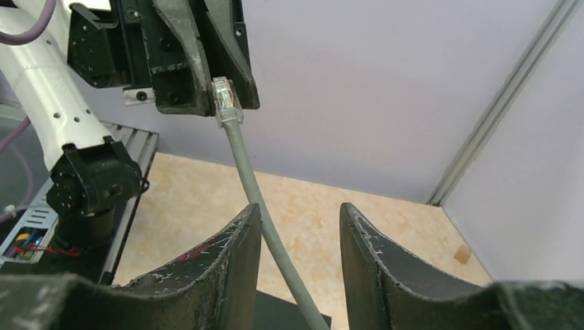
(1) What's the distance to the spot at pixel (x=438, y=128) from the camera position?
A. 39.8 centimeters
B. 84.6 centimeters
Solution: B. 84.6 centimeters
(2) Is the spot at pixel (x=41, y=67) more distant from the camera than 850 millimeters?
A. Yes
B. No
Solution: B. No
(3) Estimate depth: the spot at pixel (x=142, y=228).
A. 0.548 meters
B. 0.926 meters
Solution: A. 0.548 meters
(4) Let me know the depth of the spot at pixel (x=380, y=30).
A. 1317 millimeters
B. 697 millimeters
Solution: B. 697 millimeters
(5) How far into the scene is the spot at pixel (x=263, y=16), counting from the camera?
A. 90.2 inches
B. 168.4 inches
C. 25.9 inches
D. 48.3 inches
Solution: C. 25.9 inches
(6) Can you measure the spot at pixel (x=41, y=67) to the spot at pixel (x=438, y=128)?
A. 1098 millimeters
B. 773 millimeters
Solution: B. 773 millimeters
